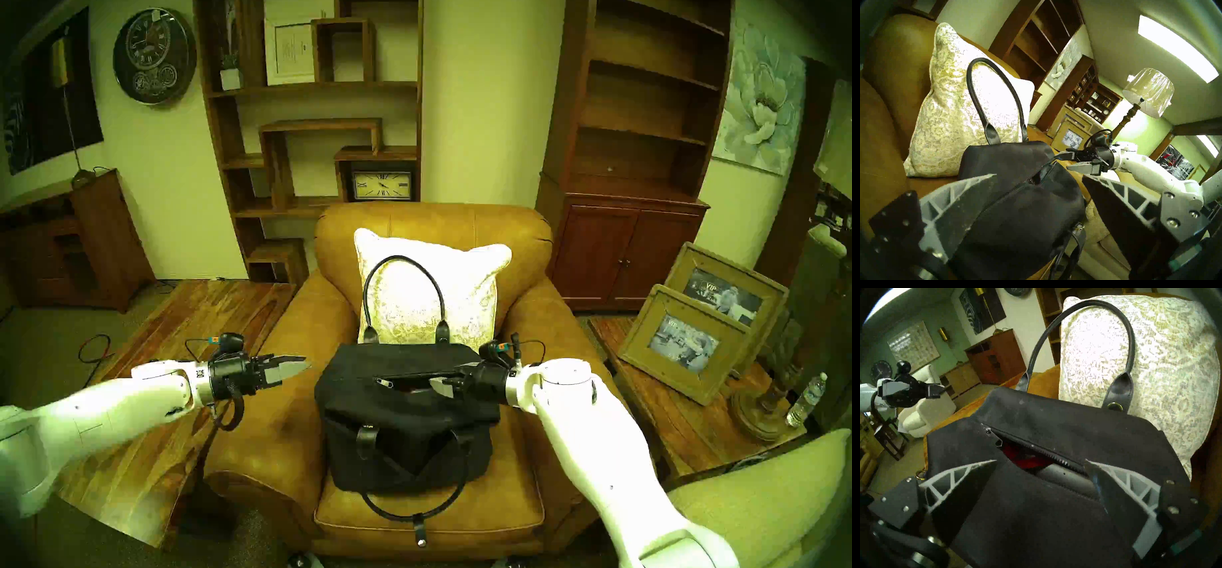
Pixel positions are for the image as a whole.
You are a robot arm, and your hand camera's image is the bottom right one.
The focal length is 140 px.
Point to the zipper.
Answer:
(1056, 456)

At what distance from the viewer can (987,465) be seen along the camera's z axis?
10.0 cm

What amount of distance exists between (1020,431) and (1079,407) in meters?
0.084

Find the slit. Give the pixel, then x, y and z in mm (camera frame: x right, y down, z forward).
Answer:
(1040,461), at (2, 68, 250)

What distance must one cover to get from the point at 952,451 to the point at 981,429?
6.2cm

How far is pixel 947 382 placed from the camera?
11.042 feet

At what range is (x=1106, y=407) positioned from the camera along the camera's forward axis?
0.608 ft

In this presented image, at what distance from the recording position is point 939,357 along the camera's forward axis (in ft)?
10.943

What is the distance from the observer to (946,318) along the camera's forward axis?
3057 millimetres

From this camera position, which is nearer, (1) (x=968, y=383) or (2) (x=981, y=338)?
(2) (x=981, y=338)

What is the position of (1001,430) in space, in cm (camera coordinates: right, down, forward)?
(-5.9, 0.8, 21.2)

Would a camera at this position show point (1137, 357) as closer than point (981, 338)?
Yes

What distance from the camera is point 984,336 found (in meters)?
2.942

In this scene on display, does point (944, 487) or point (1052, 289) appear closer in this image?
point (944, 487)

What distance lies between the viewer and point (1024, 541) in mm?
101

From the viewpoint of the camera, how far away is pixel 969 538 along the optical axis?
0.334 ft

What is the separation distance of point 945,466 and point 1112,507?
19.4cm

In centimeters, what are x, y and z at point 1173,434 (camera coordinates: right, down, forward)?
(21.2, 1.5, 18.2)

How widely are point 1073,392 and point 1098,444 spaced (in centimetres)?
21.2
